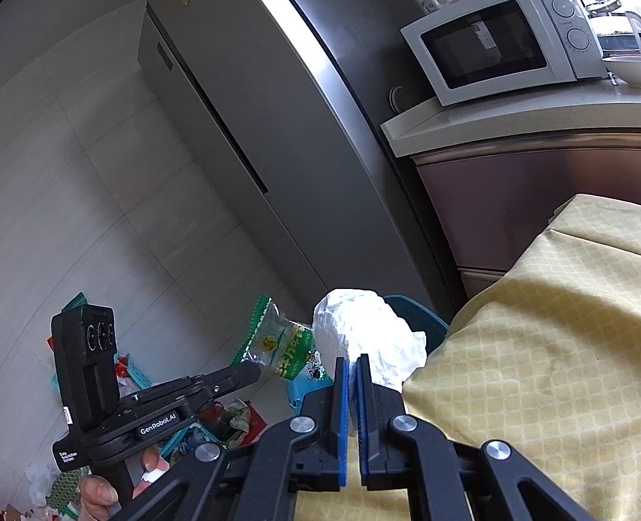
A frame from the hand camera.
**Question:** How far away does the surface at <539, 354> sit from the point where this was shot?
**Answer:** From the viewpoint of this photo, the surface at <539, 354> is 6.3 in away.

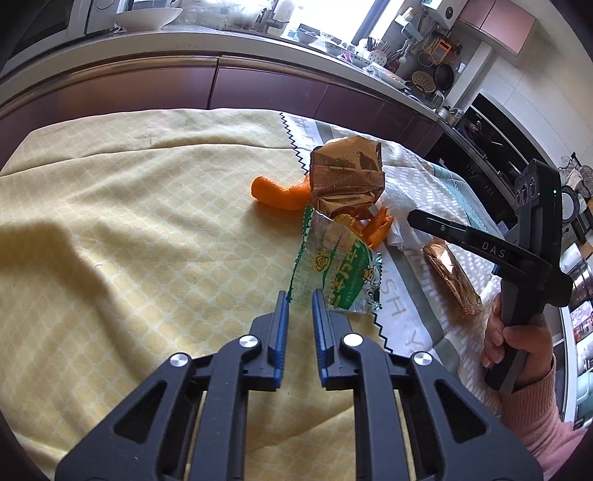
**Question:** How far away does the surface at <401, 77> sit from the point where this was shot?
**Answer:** From the viewpoint of this photo, the surface at <401, 77> is 50.8 in away.

